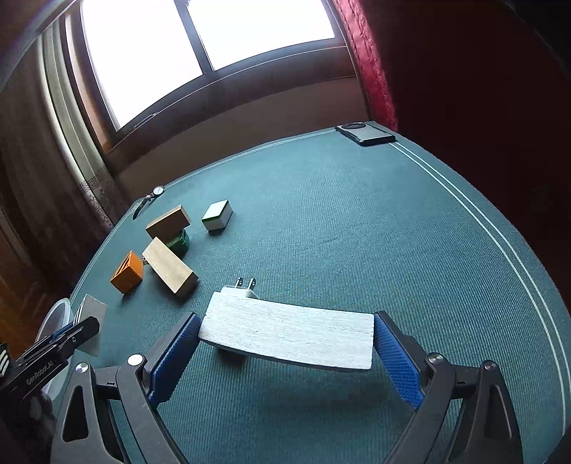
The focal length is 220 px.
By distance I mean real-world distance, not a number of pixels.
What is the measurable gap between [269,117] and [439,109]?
504 millimetres

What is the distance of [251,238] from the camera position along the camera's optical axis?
0.794 ft

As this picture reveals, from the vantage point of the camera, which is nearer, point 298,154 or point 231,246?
point 231,246

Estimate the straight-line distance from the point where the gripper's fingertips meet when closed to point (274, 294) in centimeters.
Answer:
5.1

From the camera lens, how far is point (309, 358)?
9.0 cm

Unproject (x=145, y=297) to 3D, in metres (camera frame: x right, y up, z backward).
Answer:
(-0.173, -0.058, -0.225)

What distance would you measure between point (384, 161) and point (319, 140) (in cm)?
18.9

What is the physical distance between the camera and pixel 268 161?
409 mm

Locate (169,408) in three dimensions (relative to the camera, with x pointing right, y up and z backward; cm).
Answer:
(-9.3, -12.5, -12.2)

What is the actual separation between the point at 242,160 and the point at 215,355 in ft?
1.416

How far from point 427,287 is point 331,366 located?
0.341ft

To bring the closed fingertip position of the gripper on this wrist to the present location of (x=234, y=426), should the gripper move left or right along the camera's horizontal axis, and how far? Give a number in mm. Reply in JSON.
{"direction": "left", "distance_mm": 36}

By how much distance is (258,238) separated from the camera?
238 millimetres

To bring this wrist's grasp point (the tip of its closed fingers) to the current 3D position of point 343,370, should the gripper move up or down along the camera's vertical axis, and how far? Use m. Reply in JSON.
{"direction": "down", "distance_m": 0.018}

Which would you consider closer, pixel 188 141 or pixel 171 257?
pixel 171 257

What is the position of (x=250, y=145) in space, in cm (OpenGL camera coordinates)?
(-12.2, 35.3, -67.3)

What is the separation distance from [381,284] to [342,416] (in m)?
0.100

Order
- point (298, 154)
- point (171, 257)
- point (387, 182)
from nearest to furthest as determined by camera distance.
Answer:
point (171, 257)
point (387, 182)
point (298, 154)

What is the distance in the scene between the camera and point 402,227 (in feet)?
0.624

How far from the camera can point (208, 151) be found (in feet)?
2.234

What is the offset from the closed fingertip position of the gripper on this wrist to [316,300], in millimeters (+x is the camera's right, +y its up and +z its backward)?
(21, -1, -35)

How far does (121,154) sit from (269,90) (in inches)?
25.52

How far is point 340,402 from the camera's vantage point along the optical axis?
10.5 centimetres

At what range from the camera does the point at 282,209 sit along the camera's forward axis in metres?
0.267

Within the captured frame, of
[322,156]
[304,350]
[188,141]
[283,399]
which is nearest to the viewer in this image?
[304,350]

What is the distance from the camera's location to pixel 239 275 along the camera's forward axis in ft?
0.680
